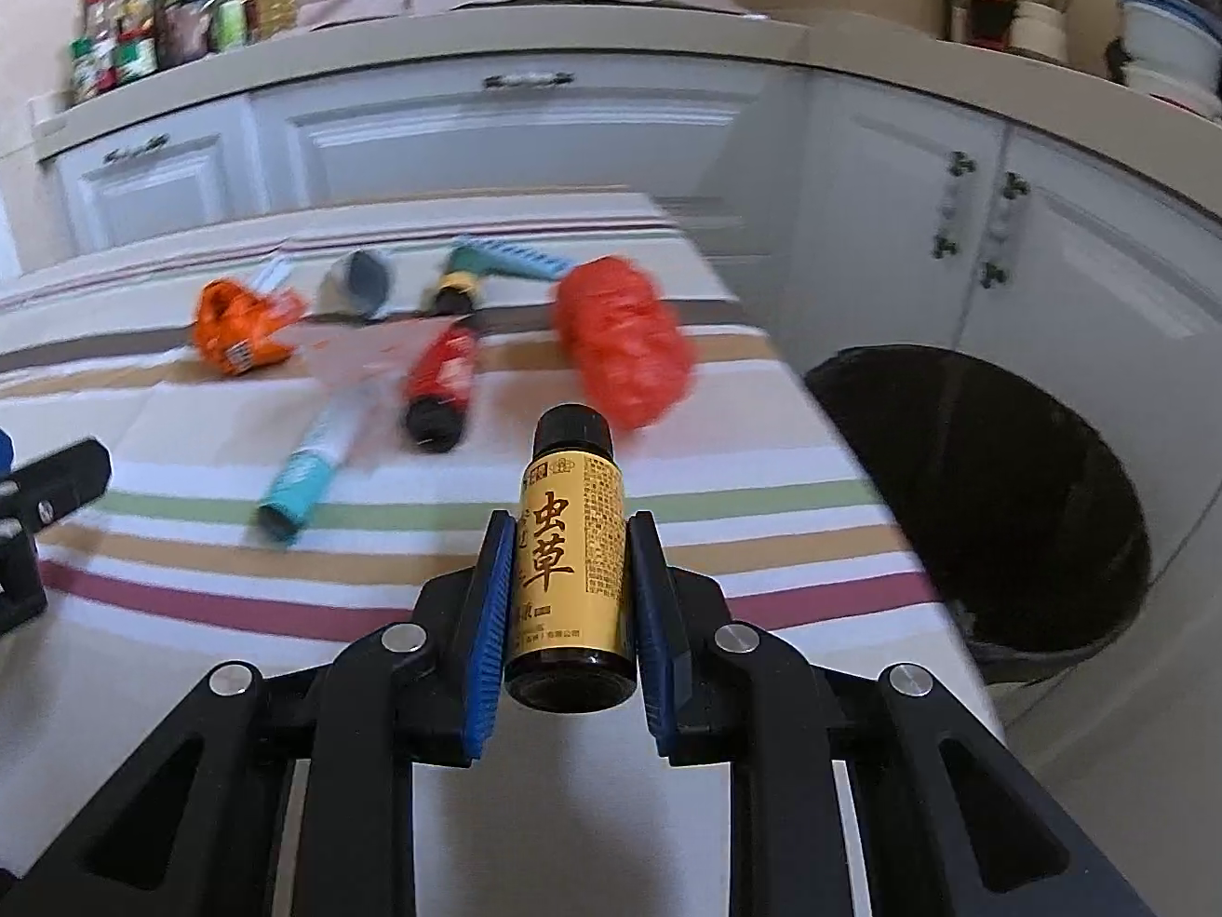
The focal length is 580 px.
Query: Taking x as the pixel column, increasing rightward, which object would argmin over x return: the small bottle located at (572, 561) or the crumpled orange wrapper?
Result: The crumpled orange wrapper.
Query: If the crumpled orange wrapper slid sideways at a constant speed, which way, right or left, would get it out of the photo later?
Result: Right.
